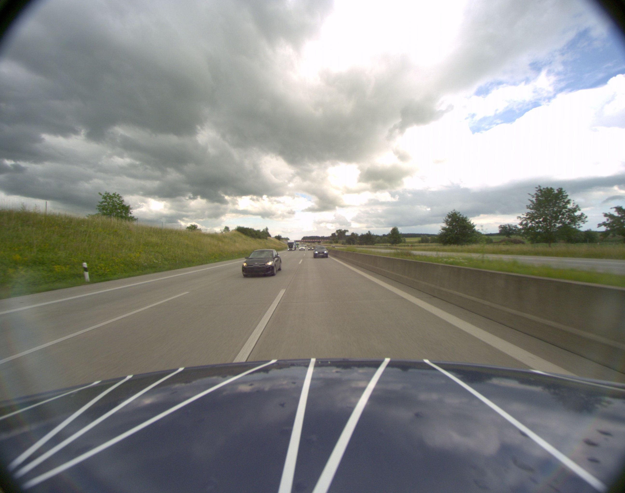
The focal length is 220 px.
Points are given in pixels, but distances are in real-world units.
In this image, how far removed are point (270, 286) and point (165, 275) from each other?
9.77 meters

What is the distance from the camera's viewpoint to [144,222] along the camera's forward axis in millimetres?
31408

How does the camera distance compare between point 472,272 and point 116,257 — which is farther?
point 116,257

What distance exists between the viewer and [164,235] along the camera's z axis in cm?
3259

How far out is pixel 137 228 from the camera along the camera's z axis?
29.4 m

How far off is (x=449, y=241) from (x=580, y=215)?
22567 mm

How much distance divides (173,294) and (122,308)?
202cm

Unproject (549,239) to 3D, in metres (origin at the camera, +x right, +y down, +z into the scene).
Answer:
(34.68, -1.37, 32.26)

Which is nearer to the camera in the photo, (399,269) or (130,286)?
(399,269)

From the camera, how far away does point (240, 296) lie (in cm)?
757

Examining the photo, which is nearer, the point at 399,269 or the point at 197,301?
the point at 197,301

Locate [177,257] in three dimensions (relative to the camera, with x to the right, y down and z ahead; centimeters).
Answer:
(-1585, 105, 2549)

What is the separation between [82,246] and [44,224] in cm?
384

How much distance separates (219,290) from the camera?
8804mm

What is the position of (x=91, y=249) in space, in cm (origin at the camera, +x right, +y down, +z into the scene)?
(-1834, 3, 1809)

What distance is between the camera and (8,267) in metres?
3.91

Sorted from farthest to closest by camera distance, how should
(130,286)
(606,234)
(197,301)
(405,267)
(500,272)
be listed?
(606,234), (130,286), (405,267), (197,301), (500,272)

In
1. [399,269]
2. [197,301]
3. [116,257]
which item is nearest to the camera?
[197,301]

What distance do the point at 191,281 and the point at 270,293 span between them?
6.38 meters

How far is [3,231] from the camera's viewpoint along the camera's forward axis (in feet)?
12.7

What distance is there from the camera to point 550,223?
3154 cm

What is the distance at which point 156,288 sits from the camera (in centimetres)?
992

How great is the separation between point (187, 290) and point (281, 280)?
13.3 feet
